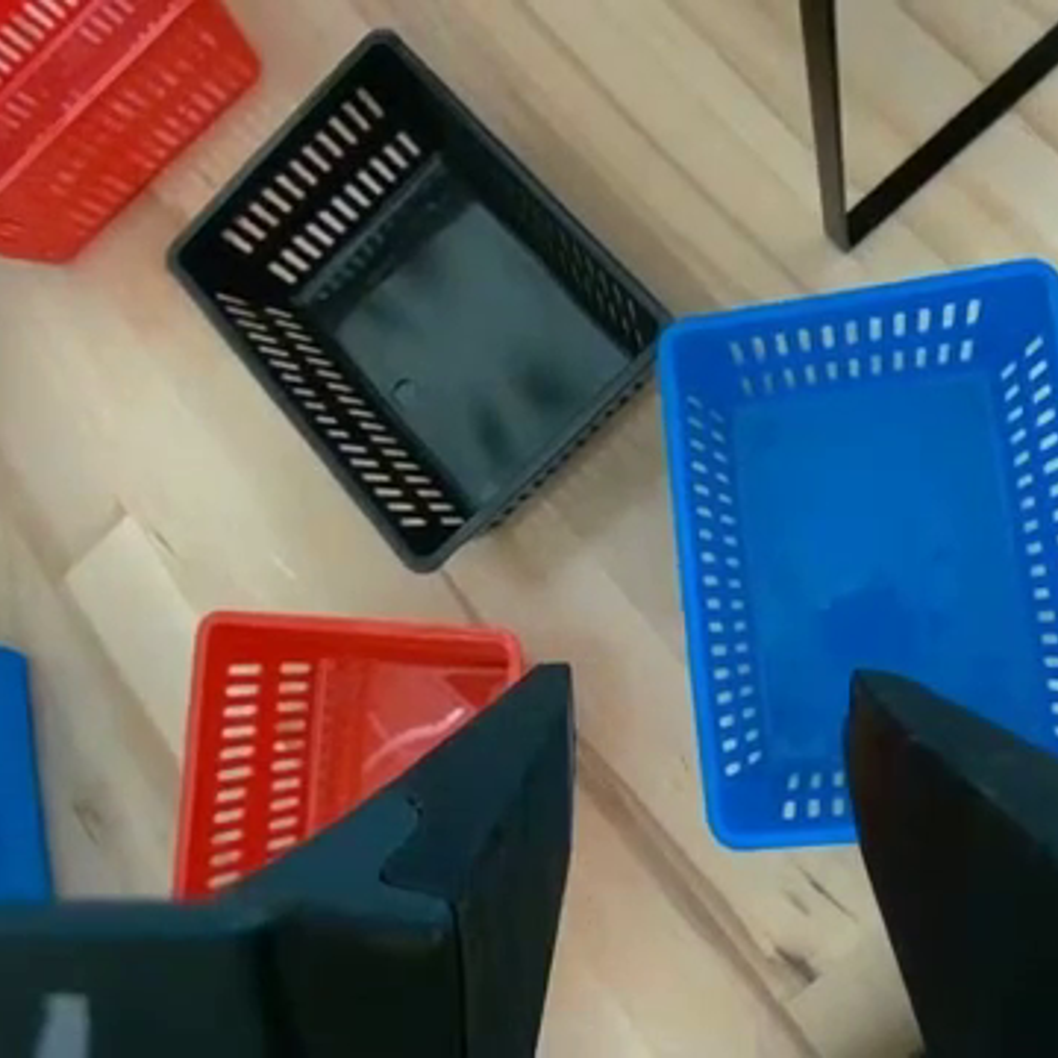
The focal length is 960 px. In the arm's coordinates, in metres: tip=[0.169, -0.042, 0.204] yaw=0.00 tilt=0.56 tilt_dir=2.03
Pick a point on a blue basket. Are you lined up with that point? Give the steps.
Blue basket: pixel (903, 545)
Going straight down, the gripper lands at: (842, 680)
Offset right in the picture: about 0.022 m
Offset up in the picture: about 0.045 m
Picture right, in the arm's axes = (cos(yaw), sin(yaw)) = (cos(0.00), sin(0.00)) = (1.000, 0.000)
Picture up, in the arm's axes = (-sin(yaw), cos(yaw)) = (0.000, 1.000)
Move = offset right * picture right + offset up * picture up = 0.022 * (1.000, 0.000) + 0.045 * (0.000, 1.000) = (0.022, 0.045) m
New position = tip + move = (0.169, -0.042) + (0.022, 0.045) = (0.191, 0.003) m
Length of the move = sqrt(0.022^2 + 0.045^2) = 0.050 m
Lined up (within 0.02 m)? 0.050 >= 0.02, so no
